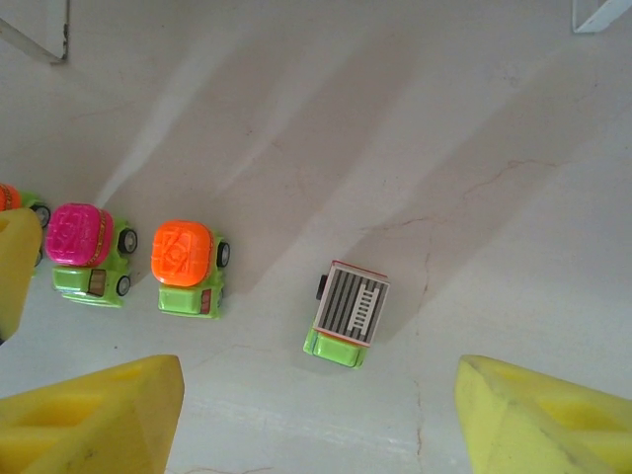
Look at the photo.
Which direction should a lid resting on the grey-striped car @ (351, 314) be shifted in the image to cover the orange-topped car @ (189, 268) instead, right or left?
Answer:
left
Suppose the image is rotated so its left edge becomes the top edge. Would the grey-striped car @ (351, 314) be above or below the orange-topped car @ (189, 268)?
Answer:
below
